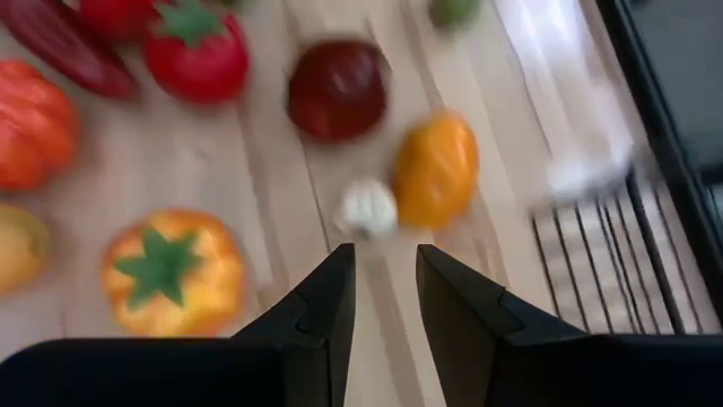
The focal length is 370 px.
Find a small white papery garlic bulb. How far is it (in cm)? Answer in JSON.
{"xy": [367, 210], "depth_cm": 25.2}
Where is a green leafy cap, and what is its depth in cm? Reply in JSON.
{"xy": [166, 260], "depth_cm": 19.7}
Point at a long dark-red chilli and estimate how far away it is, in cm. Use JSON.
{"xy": [43, 24], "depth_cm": 23.2}
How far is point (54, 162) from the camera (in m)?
0.22
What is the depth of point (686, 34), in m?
0.40
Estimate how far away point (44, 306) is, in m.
0.23
